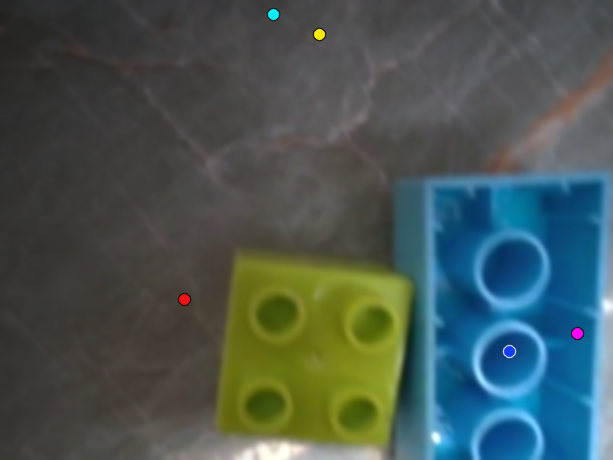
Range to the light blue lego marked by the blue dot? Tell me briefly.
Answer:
109 mm.
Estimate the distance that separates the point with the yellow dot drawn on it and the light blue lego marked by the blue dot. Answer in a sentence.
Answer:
The distance is about 69 mm.
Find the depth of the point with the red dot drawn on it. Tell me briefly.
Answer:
Estimated at 119 mm.
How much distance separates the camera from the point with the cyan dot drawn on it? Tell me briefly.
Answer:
Estimated at 117 mm.
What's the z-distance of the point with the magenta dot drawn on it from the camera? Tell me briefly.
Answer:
Around 109 mm.
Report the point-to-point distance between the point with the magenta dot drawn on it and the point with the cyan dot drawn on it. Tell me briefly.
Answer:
Approximately 81 mm.
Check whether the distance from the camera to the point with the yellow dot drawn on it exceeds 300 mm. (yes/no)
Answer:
No
